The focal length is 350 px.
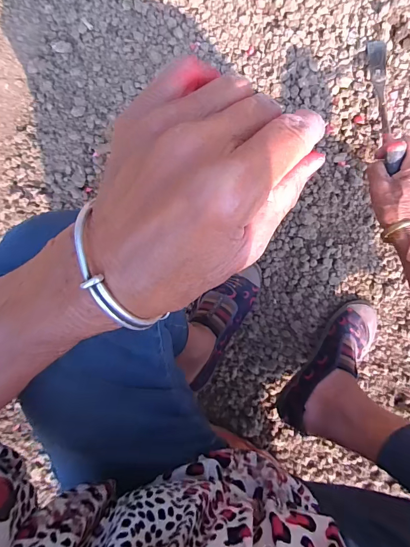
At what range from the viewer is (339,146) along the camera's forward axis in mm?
572

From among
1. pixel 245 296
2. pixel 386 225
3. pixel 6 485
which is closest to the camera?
pixel 6 485

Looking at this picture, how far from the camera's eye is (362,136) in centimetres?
55.7

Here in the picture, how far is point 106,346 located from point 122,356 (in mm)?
21

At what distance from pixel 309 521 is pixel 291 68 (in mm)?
609

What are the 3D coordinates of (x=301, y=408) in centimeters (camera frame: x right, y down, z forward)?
(15.2, 18.9, 56.1)

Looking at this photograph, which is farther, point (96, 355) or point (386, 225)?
point (386, 225)

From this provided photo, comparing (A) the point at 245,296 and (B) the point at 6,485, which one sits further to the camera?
(A) the point at 245,296

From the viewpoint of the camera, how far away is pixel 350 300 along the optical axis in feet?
2.055

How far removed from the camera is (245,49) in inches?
22.34

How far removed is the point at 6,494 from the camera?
0.839 feet

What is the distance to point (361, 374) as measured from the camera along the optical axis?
2.141 feet

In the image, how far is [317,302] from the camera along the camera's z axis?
2.072 feet

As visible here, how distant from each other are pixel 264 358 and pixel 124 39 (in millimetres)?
639

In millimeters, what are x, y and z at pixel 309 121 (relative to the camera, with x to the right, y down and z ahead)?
(46, -67, 136)

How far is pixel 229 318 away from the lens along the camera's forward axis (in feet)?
1.963

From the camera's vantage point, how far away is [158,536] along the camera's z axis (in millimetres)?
271

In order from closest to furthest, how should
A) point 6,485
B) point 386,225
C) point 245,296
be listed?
point 6,485
point 386,225
point 245,296

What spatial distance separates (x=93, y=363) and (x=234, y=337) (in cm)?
42.7

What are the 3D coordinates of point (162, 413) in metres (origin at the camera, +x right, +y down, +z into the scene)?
(-0.034, 0.117, 0.350)

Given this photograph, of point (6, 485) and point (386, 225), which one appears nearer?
point (6, 485)

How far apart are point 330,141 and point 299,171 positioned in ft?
1.640

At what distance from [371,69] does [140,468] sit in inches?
25.44
